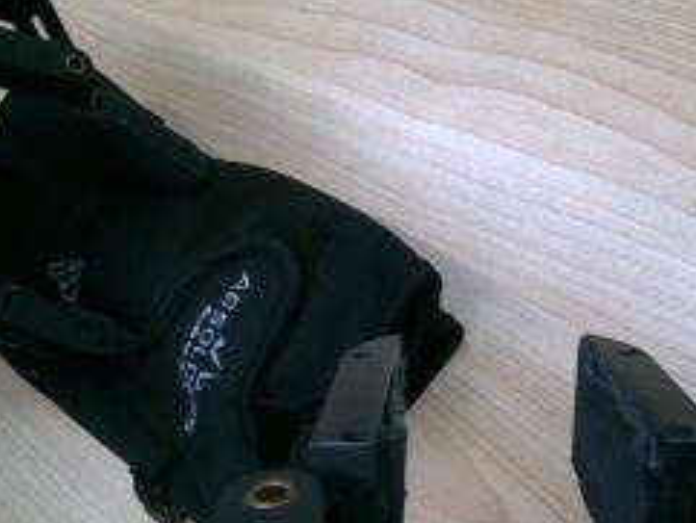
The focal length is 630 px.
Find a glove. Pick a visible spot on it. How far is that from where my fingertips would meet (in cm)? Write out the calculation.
Where the fingertips would meet: at (487, 380), depth ~ 11.2 cm
Glove: at (246, 275), depth ~ 16.5 cm
Ahead = object depth - fingertip depth = 16.5 - 11.2 = 5.3 cm
Right of the fingertips ~ -5.9 cm
Down from the fingertips ~ -2.4 cm
Total distance = sqrt(ahead**2 + right**2 + down**2) = sqrt(5.3**2 + (-5.9)**2 + (-2.4)**2) = 8.3 cm
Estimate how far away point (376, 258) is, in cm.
16.8
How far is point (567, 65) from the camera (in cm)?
20.3
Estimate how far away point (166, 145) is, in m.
0.189
